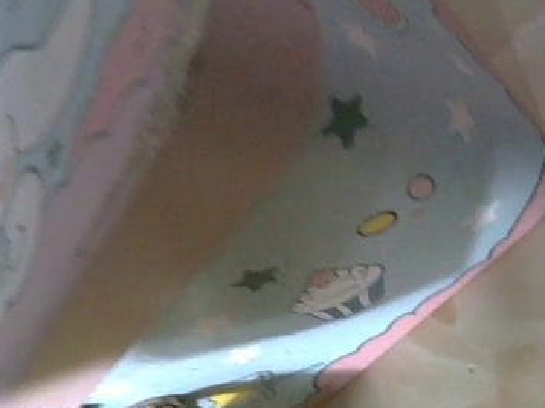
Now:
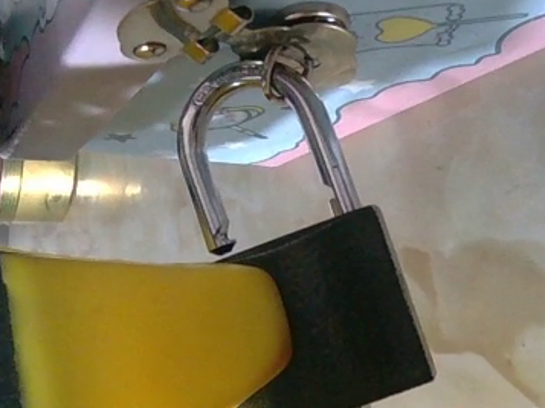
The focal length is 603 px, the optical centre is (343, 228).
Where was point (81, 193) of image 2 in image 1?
out of view
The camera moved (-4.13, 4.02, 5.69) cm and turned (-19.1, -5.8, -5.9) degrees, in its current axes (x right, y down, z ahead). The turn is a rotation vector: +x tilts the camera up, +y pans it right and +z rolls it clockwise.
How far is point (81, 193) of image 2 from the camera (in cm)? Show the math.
In image 1: out of view, so can't triangulate
Estimated depth ≈ 35.5 cm
